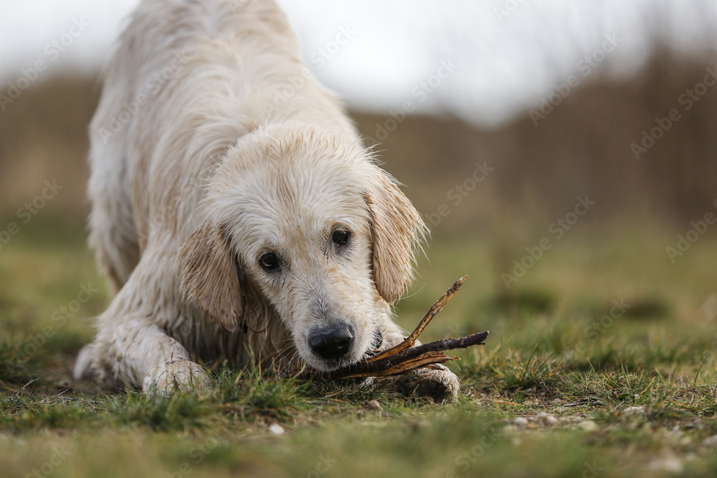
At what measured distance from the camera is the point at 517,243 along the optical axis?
8.43 m

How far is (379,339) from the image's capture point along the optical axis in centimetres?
362

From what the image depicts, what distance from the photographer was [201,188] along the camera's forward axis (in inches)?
156

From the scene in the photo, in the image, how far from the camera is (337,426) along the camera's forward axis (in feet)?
9.28

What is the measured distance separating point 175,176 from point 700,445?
9.85 ft

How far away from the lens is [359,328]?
328 cm

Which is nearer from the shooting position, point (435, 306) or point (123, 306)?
point (435, 306)

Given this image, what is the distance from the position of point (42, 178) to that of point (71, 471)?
389 inches

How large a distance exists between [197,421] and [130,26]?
372cm

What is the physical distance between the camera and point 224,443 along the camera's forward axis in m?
2.60

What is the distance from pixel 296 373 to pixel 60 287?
479cm

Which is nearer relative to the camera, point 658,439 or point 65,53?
point 658,439

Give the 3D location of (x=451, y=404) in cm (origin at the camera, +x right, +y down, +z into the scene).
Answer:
(42, 75, 333)

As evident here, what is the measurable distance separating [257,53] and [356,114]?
12055mm

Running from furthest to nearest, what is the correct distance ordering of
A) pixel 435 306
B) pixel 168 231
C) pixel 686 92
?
pixel 686 92 > pixel 168 231 > pixel 435 306

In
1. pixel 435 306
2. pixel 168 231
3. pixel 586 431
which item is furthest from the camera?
pixel 168 231

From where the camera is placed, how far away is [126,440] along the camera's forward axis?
2.53 m

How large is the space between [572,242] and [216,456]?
30.0 feet

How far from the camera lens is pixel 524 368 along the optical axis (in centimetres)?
377

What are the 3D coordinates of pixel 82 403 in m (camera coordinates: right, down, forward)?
(-1.24, 0.74, 3.33)

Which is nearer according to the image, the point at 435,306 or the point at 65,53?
the point at 435,306

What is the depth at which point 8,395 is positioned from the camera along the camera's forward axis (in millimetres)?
3665

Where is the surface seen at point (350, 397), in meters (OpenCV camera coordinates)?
(-0.04, 0.72, 3.36)
